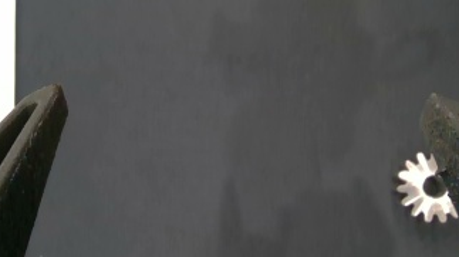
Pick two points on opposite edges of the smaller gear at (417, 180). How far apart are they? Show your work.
Physical size ≈ 4.3 cm
Edge pixels: (409, 160), (433, 217)
Apparent size = √((433 − 409)² + (217 − 160)²) = 62 px
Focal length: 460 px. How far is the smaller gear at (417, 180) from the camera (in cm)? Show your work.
Depth = focal length × physical size / apparent size = 460 × 4.3 / 62 = 31.9 cm
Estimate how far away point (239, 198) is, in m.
0.385
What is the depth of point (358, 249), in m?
0.358
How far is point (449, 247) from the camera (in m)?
0.342
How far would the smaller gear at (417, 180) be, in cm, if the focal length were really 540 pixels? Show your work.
Depth = focal length × physical size / apparent size = 540 × 4.3 / 62 = 37.5 cm
